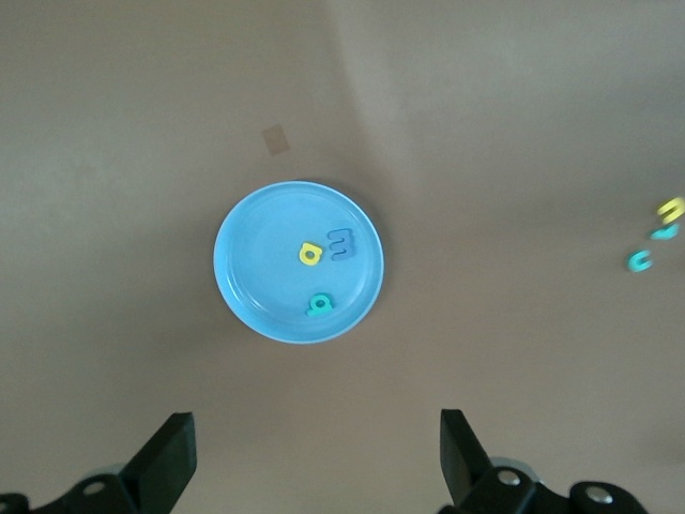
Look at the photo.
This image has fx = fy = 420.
1. Tell me how far into the scene pixel (x=656, y=297) sits, measured from the camera. [cm]
52.5 cm.
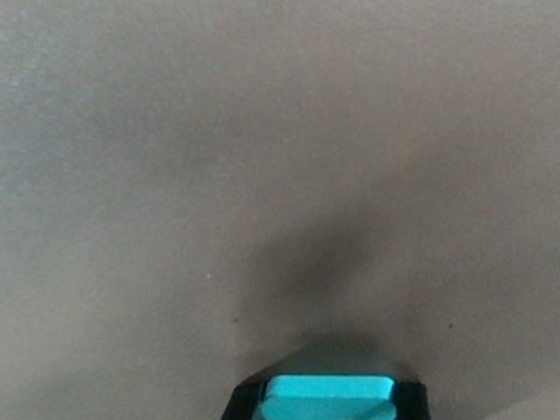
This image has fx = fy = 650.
2. Tell me how far into the scene pixel (x=208, y=236) sits, measured from the camera. [cm]
14.2 cm.
